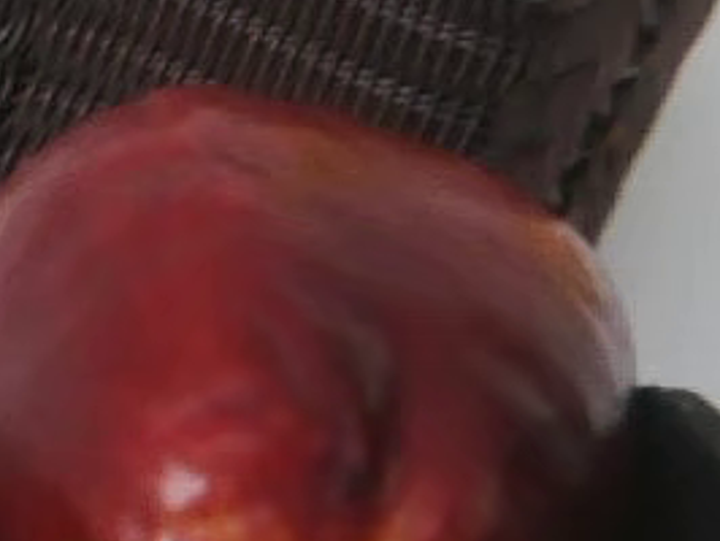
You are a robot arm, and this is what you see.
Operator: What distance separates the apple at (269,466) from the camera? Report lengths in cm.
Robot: 9.2 centimeters
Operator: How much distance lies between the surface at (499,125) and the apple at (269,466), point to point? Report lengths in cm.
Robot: 27.6 centimeters
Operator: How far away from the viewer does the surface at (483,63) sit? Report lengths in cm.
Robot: 36.4 centimeters
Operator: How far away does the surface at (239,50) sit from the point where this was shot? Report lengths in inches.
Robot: 14.6 inches
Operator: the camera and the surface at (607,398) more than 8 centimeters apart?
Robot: yes
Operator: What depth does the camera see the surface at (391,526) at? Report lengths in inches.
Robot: 3.8 inches
